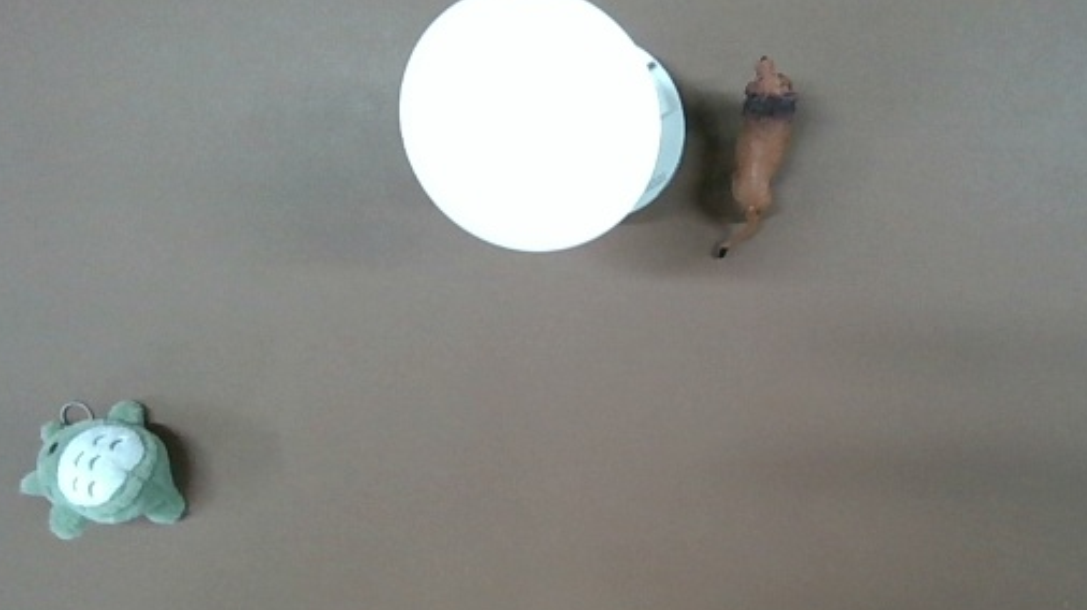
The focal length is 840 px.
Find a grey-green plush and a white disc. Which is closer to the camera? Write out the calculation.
Grey-green plush: pixel (104, 473), depth ≈ 59.8 cm
White disc: pixel (529, 117), depth ≈ 36.5 cm
Compare the depths: 36.5 < 59.8
Answer: white disc
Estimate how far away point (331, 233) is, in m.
0.61
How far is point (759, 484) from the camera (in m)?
0.64
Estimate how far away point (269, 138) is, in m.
0.59
